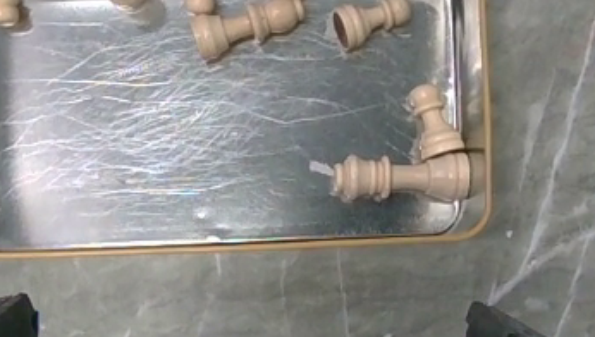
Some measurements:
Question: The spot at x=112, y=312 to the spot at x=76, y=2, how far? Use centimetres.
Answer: It's about 12.1 cm.

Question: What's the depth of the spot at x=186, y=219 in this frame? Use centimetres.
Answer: The spot at x=186, y=219 sits about 28.6 cm away.

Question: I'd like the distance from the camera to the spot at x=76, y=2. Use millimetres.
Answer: Somewhere near 292 mm.

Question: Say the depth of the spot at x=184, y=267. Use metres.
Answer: That's 0.287 m.

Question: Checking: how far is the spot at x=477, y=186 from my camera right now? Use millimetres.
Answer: About 276 mm from the camera.

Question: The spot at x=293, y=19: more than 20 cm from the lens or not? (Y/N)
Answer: Y

